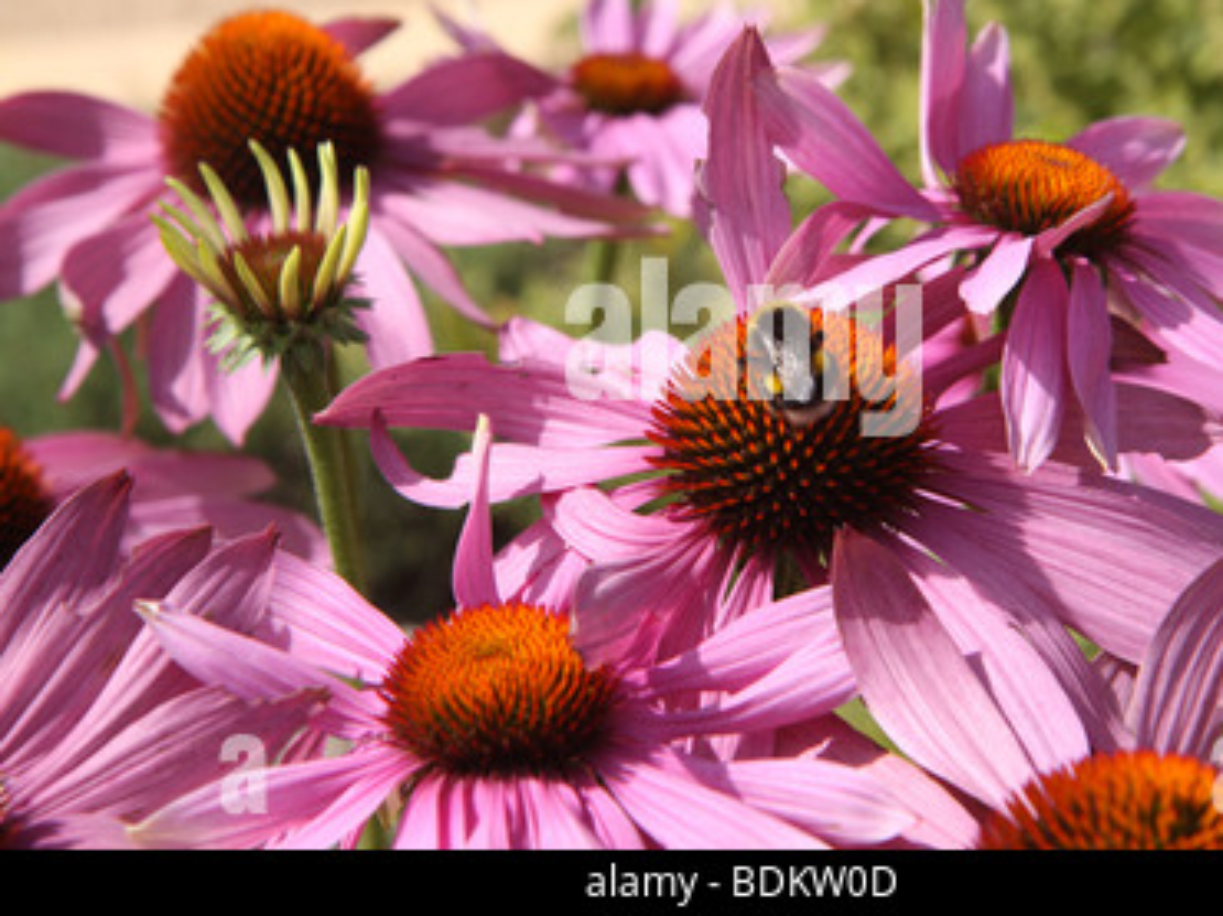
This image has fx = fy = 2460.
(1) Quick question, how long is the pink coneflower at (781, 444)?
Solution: Around 10.5 cm.
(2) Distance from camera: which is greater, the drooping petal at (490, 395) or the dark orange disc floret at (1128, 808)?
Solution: The drooping petal.
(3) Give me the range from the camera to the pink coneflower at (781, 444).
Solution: Around 29.3 cm.
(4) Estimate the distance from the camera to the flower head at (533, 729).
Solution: Around 26.8 cm.
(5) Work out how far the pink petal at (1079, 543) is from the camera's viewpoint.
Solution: Around 28.9 cm.
